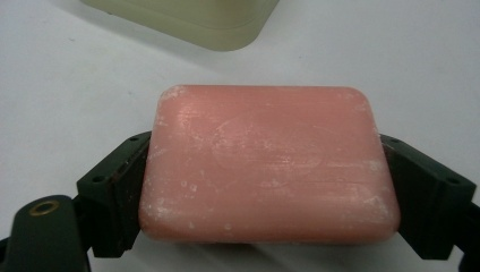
real length of the pink soap bar: 6.9 cm
the pink soap bar width: 4.8 cm
the pink soap bar distance from viewpoint: 6.8 cm
